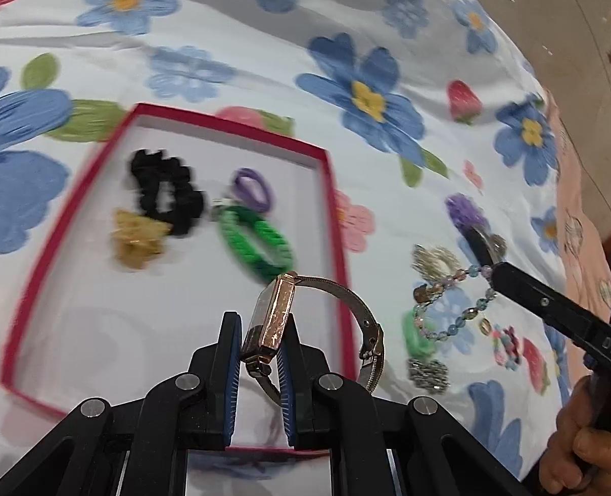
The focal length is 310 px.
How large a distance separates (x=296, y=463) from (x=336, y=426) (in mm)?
115

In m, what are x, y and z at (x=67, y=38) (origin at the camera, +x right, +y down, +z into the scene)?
(-0.288, -0.273, 0.241)

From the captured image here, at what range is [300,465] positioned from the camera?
5.86 inches

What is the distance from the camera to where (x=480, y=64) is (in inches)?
21.99

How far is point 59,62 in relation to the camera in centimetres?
23.4

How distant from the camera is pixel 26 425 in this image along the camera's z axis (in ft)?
0.329

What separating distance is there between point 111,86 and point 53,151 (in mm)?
122

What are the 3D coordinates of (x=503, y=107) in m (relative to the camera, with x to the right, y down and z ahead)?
(0.521, -0.347, 0.622)

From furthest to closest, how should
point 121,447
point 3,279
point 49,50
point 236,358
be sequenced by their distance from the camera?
point 49,50, point 3,279, point 236,358, point 121,447

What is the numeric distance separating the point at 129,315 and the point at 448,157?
633mm

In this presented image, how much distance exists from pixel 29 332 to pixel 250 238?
0.181m

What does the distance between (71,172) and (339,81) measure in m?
0.438

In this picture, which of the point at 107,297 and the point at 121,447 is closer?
the point at 121,447

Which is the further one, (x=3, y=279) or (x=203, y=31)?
(x=203, y=31)

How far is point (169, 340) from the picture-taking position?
0.590ft

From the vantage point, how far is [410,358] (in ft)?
0.864

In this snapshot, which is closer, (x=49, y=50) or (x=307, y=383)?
(x=307, y=383)

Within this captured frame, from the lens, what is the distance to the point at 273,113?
35.7cm

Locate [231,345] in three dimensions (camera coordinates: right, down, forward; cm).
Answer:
(-2.3, 3.2, 9.6)

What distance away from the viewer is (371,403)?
0.073 meters

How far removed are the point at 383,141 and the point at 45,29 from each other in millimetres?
534

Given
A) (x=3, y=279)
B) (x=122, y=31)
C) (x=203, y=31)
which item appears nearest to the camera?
(x=3, y=279)

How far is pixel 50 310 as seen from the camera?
0.144 meters
